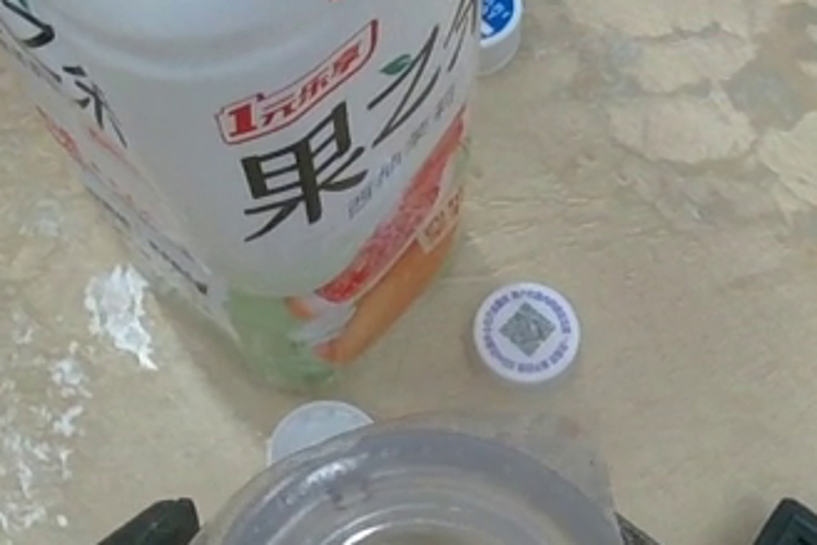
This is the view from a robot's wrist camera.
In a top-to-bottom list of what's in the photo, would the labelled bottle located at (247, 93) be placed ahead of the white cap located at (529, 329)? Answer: yes
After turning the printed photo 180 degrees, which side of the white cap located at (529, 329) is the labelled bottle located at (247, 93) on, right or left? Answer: right
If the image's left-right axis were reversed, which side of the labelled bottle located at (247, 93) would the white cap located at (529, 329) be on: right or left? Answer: left
